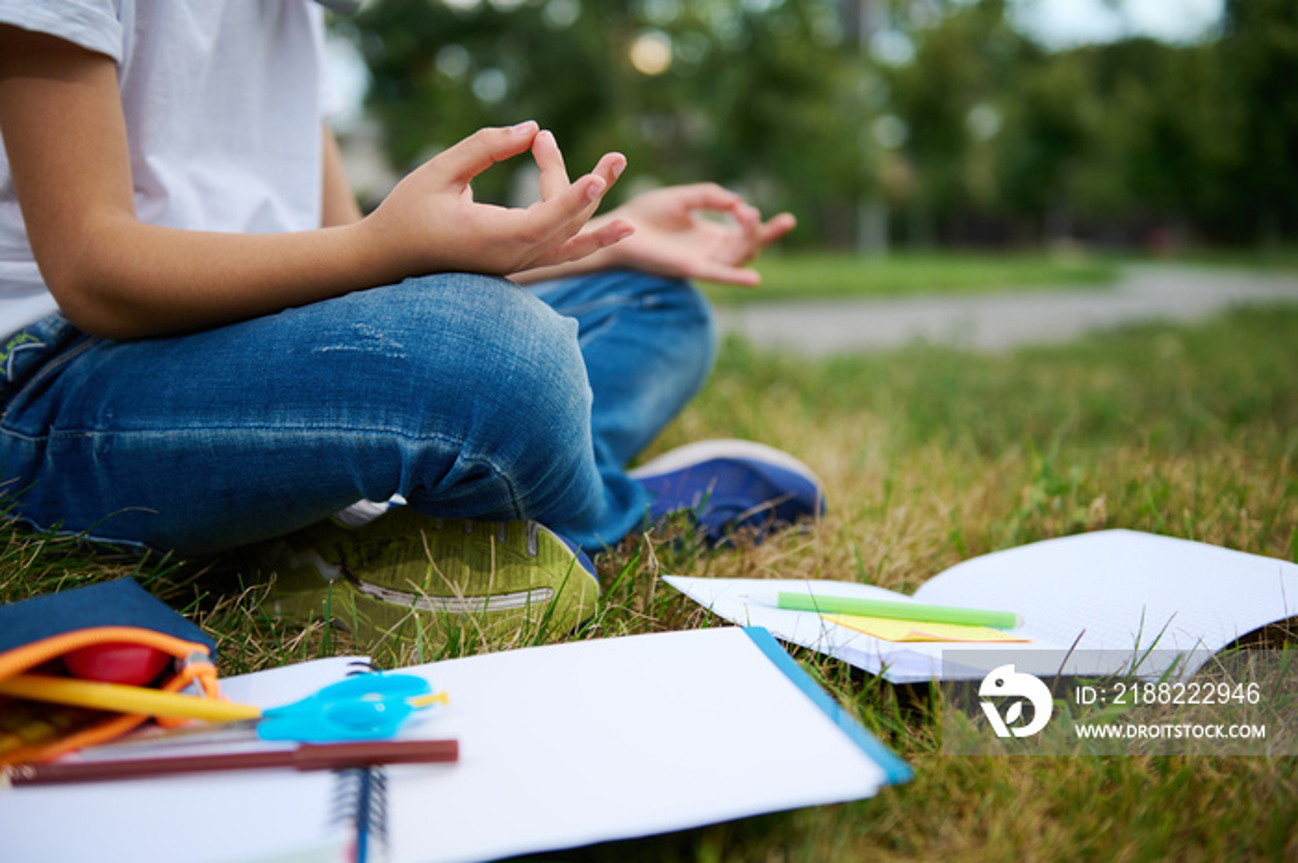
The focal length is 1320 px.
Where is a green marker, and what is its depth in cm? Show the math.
Location: (898, 611)
Opposite edges: (779, 600), (1022, 620)
Span in pixels = sqrt((1022 - 779)^2 + (620 - 600)^2) = 244 px
Real span ≈ 13.3 cm
Distance = focal length * real span / span in pixels = 1320 * 13.3 / 244 = 72.0 cm
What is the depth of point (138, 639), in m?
0.570
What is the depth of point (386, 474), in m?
0.689
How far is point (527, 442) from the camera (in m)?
0.688
